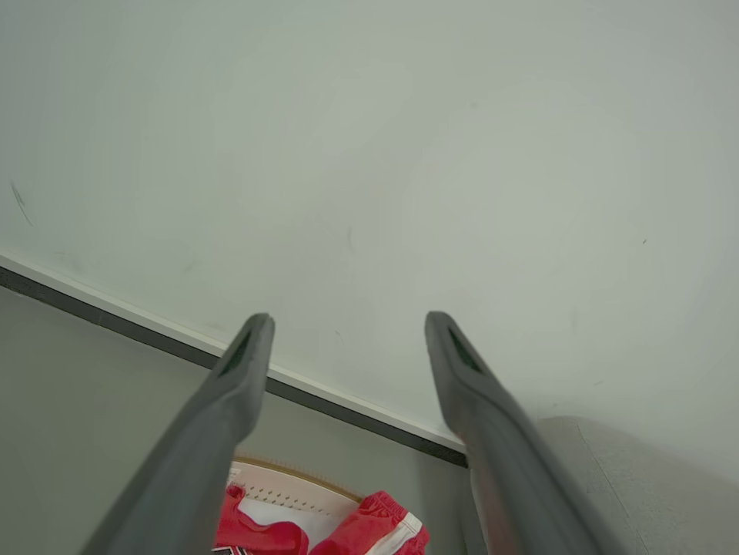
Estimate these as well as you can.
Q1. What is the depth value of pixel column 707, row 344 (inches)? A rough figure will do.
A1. Approximately 29 inches.

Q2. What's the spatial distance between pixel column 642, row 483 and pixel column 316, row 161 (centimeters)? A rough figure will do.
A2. It's about 65 centimeters.

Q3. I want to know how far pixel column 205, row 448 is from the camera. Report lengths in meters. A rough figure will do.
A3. Depth: 0.07 meters.

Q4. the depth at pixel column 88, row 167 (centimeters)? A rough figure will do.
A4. Close to 51 centimeters.

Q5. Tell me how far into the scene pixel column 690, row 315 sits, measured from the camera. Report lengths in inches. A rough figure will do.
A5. It's 27 inches away.

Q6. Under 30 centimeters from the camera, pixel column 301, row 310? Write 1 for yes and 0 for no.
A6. 0

